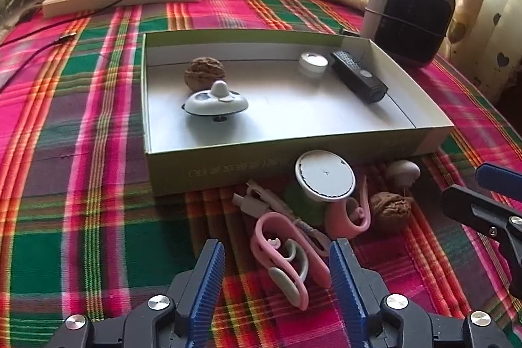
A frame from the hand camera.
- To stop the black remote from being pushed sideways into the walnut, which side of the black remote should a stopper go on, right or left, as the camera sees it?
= left
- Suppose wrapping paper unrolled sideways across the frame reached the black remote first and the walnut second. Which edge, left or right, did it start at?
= right
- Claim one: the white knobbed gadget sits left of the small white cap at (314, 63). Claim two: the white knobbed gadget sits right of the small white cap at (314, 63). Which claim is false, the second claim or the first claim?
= the second claim
